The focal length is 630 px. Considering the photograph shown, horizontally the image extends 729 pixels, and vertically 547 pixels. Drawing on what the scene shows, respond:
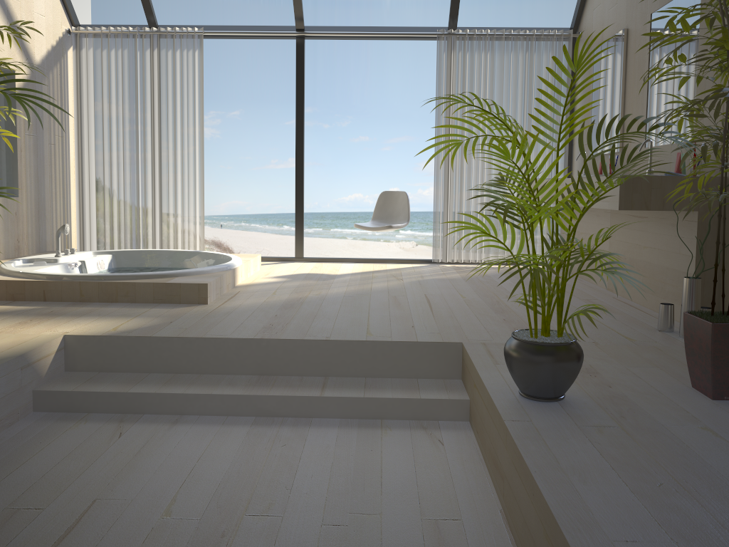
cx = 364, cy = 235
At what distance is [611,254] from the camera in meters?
2.05

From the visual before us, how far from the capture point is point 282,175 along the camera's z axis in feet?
52.1

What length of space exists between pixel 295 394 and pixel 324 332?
445 millimetres

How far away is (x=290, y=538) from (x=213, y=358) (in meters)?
1.30

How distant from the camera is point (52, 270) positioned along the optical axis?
4345mm

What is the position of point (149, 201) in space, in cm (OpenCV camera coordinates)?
(-197, -32, 577)

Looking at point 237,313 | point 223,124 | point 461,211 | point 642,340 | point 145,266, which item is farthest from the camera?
point 223,124

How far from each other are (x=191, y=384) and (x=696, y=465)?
197cm

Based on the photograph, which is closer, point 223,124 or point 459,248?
point 459,248

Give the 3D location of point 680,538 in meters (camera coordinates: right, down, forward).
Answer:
(0.63, 0.61, 1.27)

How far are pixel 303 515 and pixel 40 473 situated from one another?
36.6 inches

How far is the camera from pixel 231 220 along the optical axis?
1565cm

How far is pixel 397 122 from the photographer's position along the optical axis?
626 inches

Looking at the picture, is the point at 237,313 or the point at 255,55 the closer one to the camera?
the point at 237,313

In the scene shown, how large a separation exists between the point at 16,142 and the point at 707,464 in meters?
5.03

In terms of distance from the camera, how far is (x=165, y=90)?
5.71 meters

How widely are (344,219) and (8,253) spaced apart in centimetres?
1155

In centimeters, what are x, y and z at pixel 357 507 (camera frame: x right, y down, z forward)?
(-2, 82, 190)

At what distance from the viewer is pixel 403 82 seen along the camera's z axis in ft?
51.9

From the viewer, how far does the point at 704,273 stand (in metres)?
3.20

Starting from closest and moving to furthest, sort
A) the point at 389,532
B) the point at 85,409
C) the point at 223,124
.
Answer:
the point at 389,532, the point at 85,409, the point at 223,124

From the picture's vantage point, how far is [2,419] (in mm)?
2439

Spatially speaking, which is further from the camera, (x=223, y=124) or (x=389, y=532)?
(x=223, y=124)
